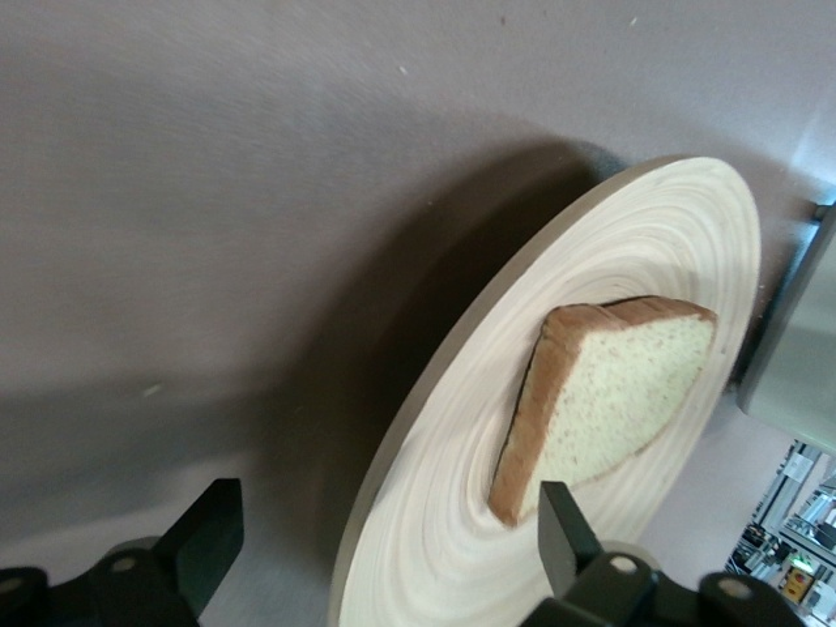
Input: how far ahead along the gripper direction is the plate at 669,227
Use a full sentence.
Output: The gripper's remaining advance to be level with the plate at 669,227 is 2.8in.
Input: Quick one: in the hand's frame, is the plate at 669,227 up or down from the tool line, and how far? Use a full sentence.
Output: The gripper's vertical error to the plate at 669,227, expressed in its own frame, is 3.8in up.
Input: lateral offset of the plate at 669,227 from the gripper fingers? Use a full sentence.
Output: The horizontal offset in the image from the tool tip to the plate at 669,227 is 4.8in right.
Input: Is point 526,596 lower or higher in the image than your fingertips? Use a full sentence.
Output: In the image, point 526,596 appears lower than the fingertips.
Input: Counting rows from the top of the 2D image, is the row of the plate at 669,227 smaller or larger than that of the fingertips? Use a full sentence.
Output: The row number is smaller for the plate at 669,227.
